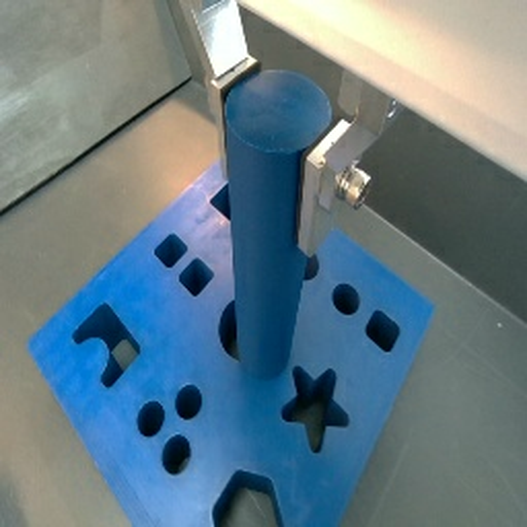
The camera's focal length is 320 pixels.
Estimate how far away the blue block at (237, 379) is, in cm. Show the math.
Physical size ≈ 24.0 cm
Opposite edges: (79, 292), (370, 452)
Size in pixels = sqrt((370 - 79)^2 + (452 - 292)^2) = 332 px
Distance from the camera = focal length * physical size / size in pixels = 320 * 24.0 / 332 = 23.1 cm
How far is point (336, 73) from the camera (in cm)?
34.4
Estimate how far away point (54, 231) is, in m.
0.359
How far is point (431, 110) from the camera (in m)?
0.071
